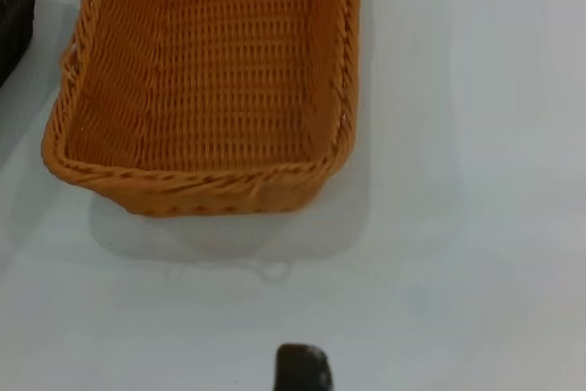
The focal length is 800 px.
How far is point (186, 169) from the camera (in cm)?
57.1
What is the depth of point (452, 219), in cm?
52.2
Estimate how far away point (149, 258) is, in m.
0.55
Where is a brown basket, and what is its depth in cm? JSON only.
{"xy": [208, 99], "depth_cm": 60.5}
